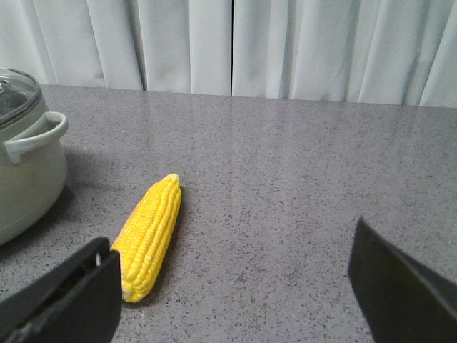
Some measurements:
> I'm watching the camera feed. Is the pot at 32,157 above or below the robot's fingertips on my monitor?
above
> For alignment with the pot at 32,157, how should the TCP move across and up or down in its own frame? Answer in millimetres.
left by 205 mm, down by 52 mm
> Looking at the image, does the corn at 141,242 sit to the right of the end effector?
no
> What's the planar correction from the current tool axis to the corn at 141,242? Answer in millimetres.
left by 84 mm, down by 115 mm
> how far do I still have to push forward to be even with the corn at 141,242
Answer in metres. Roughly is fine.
0.19 m
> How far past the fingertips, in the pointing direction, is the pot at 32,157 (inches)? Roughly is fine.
10 in
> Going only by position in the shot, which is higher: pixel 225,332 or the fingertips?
the fingertips
